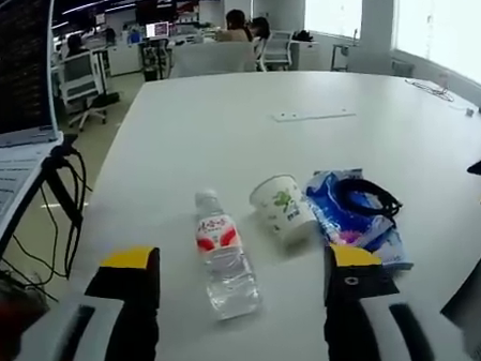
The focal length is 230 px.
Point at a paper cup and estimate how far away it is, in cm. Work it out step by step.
Position in the image: (282, 206)
Edge pixels: (265, 223), (304, 196)
Span in pixels = sqrt((304 - 265)^2 + (223 - 196)^2) = 47 px
Real span: about 6.1 cm
Depth = focal length * real span / span in pixels = 230 * 6.1 / 47 = 29.9 cm
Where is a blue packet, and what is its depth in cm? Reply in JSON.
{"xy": [344, 227], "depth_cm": 28.1}
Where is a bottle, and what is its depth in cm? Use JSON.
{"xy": [243, 294], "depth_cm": 20.9}
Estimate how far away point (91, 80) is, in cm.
213.8
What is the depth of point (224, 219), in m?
0.258
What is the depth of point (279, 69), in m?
3.451
